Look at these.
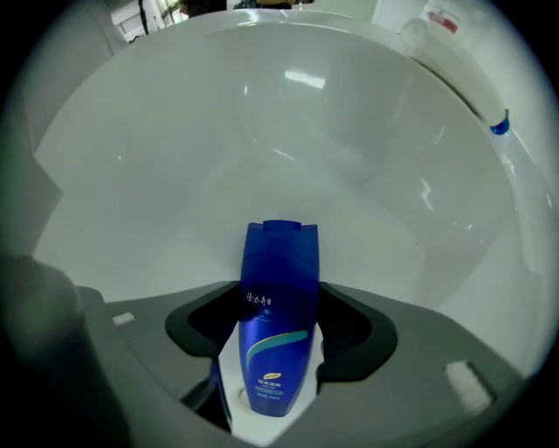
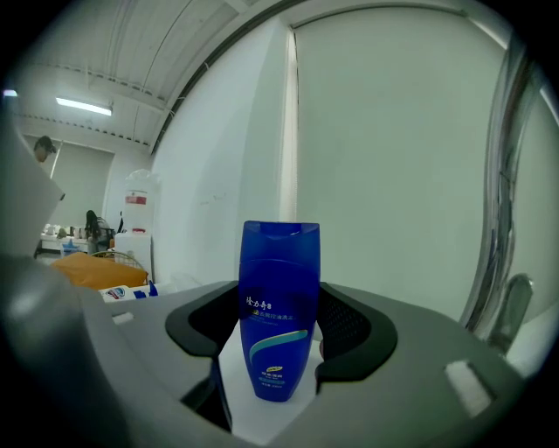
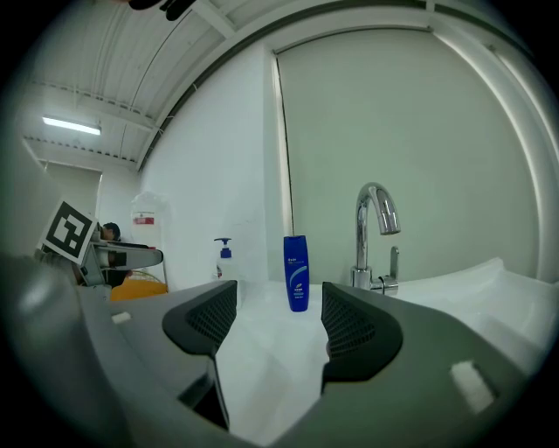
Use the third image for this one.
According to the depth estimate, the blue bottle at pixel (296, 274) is 276 mm from the camera.
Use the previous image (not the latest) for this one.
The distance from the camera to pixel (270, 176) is 272 mm.
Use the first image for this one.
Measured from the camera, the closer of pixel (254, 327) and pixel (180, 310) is pixel (180, 310).
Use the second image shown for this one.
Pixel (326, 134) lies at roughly 291 mm from the camera.
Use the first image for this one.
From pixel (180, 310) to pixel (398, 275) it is 232 mm.
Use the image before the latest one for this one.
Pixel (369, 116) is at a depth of 235 mm.
